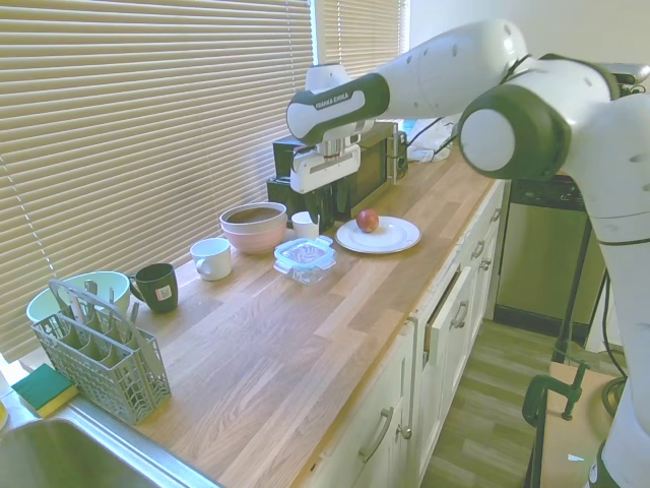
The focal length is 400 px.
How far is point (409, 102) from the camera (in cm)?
57.0
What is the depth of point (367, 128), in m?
0.774
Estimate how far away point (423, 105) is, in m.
0.566
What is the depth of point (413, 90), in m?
0.558
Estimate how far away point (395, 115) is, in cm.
59.7
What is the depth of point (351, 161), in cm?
94.6
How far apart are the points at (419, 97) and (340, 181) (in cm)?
42.2
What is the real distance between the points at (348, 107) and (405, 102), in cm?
9.3
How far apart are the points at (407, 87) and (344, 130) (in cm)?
19.8
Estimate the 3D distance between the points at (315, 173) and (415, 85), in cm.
36.1
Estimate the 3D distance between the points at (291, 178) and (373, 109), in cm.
31.5
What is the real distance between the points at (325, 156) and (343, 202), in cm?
15.5
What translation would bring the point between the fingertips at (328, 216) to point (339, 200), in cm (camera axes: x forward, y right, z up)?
0.9, 2.8, 3.8
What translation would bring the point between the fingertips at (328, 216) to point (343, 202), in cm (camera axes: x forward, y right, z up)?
0.6, 3.8, 3.3
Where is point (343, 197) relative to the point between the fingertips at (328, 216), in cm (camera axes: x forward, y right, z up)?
-0.1, 3.7, 4.5
